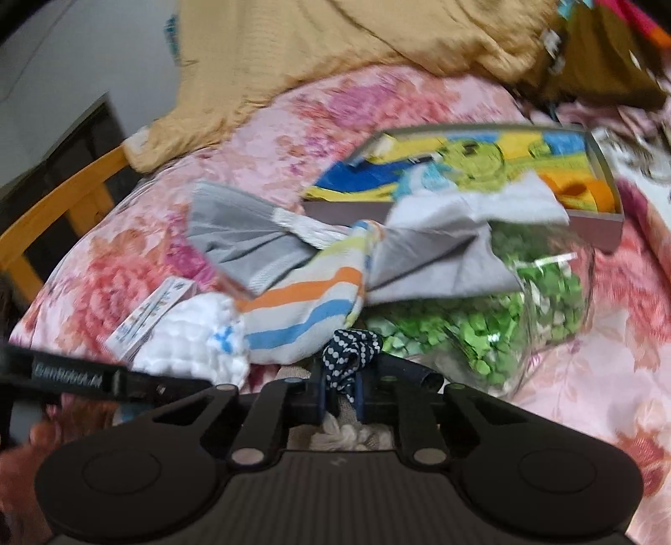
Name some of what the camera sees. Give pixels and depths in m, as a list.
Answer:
- grey-white cloth [440, 268]: 0.164 m
- grey face mask [243, 234]: 0.213 m
- yellow blanket [335, 50]: 0.549 m
- grey tray [595, 234]: 0.192 m
- striped cloth [302, 310]: 0.178 m

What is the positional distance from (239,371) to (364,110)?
53.7 centimetres

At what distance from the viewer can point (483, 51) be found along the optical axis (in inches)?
16.48

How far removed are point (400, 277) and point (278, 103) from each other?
62.1 cm

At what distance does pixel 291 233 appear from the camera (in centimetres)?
22.6

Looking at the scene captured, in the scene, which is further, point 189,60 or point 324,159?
point 189,60

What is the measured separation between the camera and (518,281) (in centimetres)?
13.0

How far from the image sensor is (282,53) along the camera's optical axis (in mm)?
600

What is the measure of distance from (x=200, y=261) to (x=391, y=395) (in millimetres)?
337

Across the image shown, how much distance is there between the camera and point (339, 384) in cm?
11.5

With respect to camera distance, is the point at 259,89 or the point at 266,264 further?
the point at 259,89

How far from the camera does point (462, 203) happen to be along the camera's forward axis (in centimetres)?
16.8

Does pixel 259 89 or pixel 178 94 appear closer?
pixel 259 89

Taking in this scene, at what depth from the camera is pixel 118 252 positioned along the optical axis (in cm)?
32.6

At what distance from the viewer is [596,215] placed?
0.602 feet

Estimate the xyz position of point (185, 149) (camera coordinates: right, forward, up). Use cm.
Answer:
(-36.8, 62.2, 34.2)

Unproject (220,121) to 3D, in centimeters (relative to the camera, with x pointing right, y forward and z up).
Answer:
(-29.7, 65.5, 42.6)

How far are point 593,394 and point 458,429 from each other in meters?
0.136
